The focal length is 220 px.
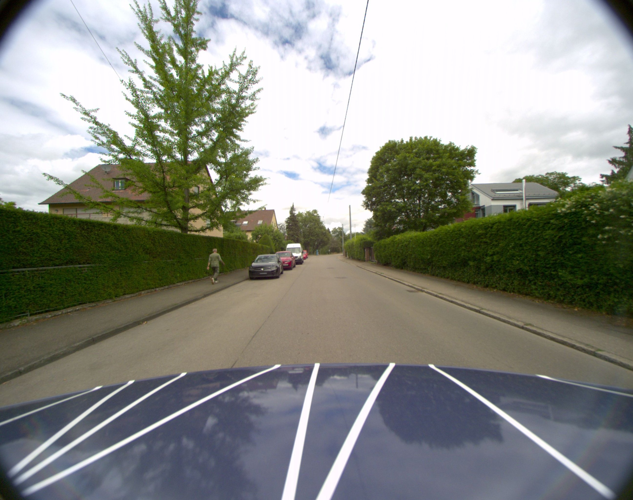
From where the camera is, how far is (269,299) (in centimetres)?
779

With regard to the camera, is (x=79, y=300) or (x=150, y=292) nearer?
(x=79, y=300)

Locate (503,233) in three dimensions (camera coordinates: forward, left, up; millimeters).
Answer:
(6479, -5415, 552)

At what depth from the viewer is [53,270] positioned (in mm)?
5247

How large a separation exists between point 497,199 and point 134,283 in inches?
1711

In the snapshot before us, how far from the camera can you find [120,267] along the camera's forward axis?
6.97 metres

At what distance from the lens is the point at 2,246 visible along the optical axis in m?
4.35

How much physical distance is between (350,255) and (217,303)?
31.7 meters

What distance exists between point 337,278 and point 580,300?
9.41 m

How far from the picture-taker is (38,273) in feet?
16.4

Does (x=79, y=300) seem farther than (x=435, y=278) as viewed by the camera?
No

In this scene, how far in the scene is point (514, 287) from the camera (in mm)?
6538

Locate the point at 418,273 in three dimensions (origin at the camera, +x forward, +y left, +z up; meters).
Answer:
(12.88, -5.87, -1.23)

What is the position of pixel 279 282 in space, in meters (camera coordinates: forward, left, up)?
(12.11, 2.09, -1.64)

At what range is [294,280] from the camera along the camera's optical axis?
12797 millimetres

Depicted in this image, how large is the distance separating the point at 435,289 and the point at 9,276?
1199 cm

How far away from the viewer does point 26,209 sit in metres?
19.5

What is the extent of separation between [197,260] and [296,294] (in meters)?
6.18

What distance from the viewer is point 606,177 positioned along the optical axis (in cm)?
3192

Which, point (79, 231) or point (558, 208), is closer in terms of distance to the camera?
point (558, 208)

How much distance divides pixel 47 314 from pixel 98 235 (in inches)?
87.3

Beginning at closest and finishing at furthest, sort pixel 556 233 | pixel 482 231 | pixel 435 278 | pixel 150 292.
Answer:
pixel 556 233, pixel 482 231, pixel 150 292, pixel 435 278

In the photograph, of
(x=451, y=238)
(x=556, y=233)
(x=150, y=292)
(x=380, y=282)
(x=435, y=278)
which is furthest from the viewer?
(x=380, y=282)
